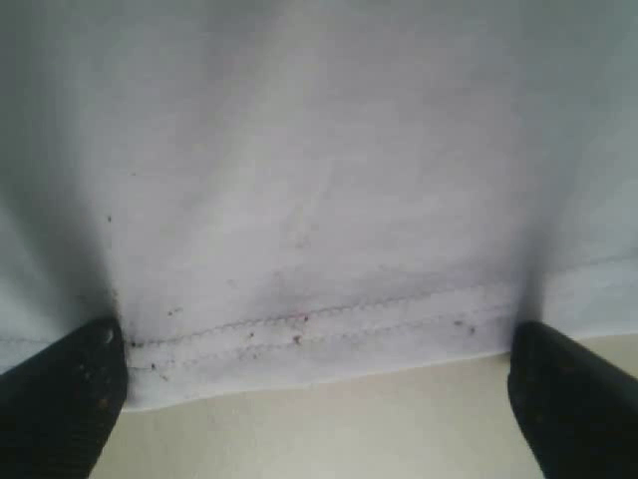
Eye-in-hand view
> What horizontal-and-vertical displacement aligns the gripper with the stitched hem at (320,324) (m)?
right 0.001 m / up 0.003 m
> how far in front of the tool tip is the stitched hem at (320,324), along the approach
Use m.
0.008 m
